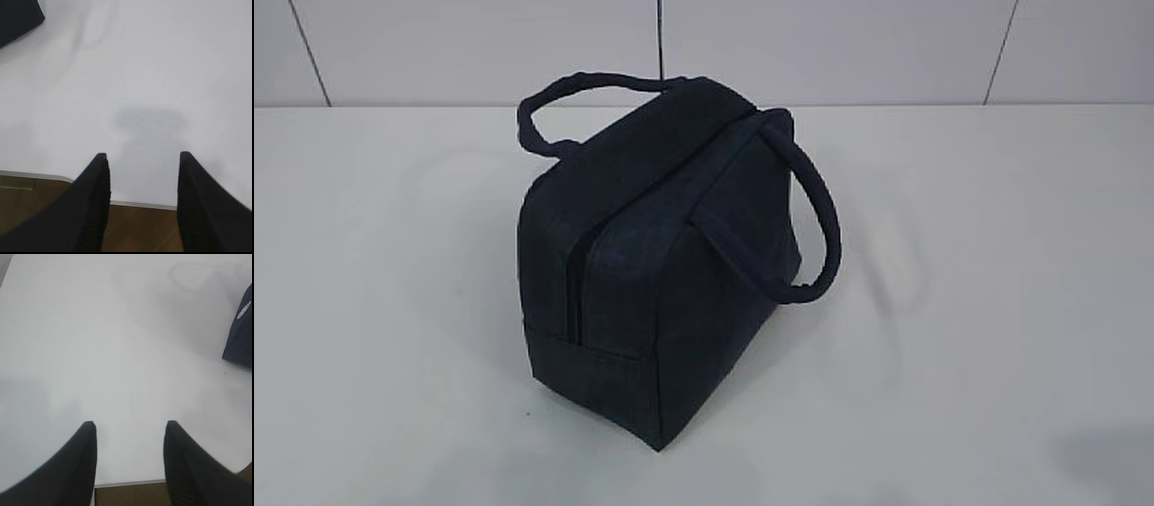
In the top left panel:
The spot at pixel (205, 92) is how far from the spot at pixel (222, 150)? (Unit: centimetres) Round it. Approximately 11 cm.
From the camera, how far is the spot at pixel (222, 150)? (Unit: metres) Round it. Roughly 0.39 m from the viewpoint.
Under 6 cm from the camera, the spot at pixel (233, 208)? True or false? false
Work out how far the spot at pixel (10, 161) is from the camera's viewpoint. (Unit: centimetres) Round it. I'd estimate 38 cm.
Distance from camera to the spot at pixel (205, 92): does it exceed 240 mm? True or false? true
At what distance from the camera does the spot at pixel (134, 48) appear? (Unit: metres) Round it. Around 0.50 m.
